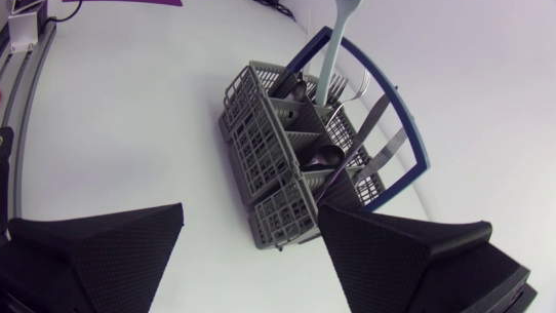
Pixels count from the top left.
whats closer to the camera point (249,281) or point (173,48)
point (249,281)

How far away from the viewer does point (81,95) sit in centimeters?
~23.6 centimeters

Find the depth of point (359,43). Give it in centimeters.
~75.3 centimeters

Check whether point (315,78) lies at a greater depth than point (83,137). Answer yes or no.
yes

